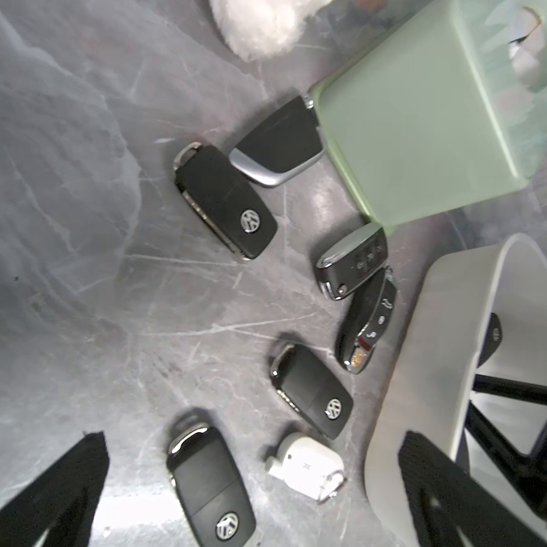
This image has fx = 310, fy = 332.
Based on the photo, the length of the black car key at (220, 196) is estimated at 7.1 cm.
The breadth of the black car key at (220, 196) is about 3.4 cm.
